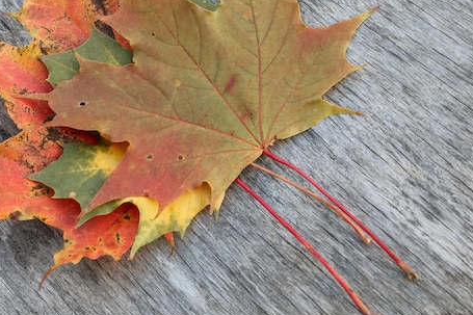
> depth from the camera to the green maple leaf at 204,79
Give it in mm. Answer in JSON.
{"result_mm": 371}
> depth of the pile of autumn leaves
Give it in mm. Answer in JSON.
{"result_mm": 364}
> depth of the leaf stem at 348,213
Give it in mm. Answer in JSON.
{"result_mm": 381}
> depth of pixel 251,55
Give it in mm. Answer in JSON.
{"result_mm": 374}
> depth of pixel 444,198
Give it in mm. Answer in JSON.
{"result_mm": 387}
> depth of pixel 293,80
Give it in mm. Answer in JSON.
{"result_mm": 375}
